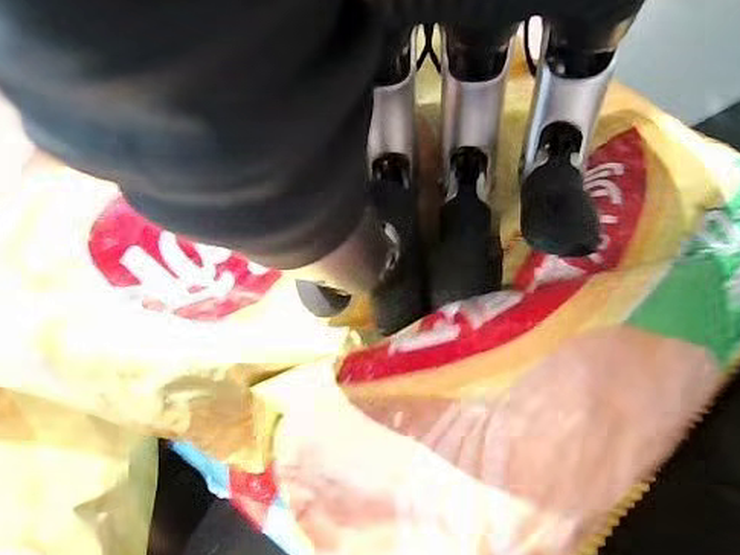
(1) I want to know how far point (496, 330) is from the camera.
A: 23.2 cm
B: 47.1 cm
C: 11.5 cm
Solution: C: 11.5 cm
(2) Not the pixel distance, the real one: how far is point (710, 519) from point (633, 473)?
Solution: 2.7 cm.
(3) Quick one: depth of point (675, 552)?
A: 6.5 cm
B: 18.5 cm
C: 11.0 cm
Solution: C: 11.0 cm
